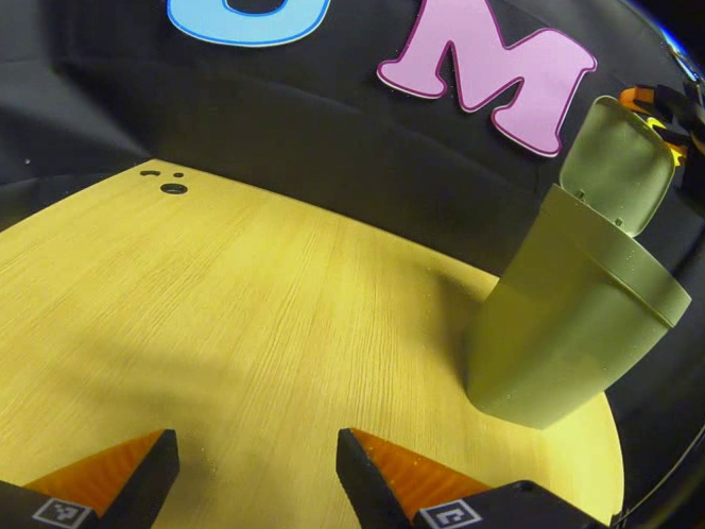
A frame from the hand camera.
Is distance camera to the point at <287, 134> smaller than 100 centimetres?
yes
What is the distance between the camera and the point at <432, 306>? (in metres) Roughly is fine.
0.55 metres
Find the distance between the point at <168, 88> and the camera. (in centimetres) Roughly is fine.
50 centimetres
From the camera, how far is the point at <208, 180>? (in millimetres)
661 millimetres
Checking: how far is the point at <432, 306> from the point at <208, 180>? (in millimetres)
530 millimetres
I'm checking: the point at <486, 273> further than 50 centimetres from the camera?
yes
